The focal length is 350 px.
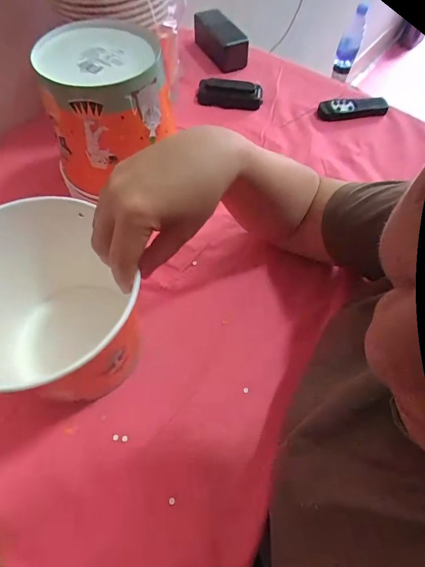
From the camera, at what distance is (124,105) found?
342 millimetres

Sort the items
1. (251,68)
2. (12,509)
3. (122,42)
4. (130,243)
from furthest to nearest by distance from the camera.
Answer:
(251,68)
(122,42)
(12,509)
(130,243)

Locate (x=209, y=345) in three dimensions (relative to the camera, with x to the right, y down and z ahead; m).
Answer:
(-0.004, 0.068, 0.383)

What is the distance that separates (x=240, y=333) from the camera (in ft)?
1.264

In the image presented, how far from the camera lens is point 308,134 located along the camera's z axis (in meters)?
0.560

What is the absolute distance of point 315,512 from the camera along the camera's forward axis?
26.9 centimetres

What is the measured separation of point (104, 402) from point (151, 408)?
48mm

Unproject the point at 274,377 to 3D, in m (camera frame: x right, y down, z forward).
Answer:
(0.065, 0.099, 0.364)

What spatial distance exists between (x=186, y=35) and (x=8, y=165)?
1.442 feet

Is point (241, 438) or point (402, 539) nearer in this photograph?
point (402, 539)

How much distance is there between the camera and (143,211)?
21.5 centimetres

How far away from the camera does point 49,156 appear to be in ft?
1.762

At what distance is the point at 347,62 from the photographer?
4.260ft

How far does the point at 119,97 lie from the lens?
33.3 cm

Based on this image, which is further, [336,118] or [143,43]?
[336,118]

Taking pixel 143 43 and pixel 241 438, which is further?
pixel 143 43

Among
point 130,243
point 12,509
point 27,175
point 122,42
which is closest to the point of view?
point 130,243

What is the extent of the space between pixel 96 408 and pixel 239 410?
14.3 cm

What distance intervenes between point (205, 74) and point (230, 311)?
49.3 cm

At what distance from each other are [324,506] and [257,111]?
572 millimetres

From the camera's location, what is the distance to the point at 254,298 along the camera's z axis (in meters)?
0.402

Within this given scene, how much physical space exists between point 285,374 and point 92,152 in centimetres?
31.8

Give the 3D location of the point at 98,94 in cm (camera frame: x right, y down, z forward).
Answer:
(-10.7, -17.8, 32.6)
